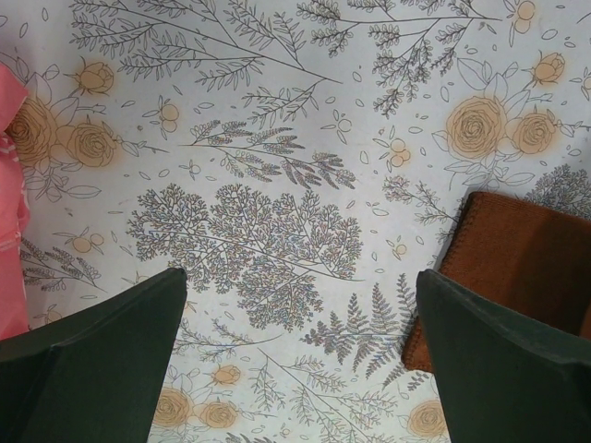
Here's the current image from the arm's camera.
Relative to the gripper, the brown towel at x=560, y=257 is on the right.
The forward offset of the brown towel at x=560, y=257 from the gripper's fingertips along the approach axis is 0.082 m.
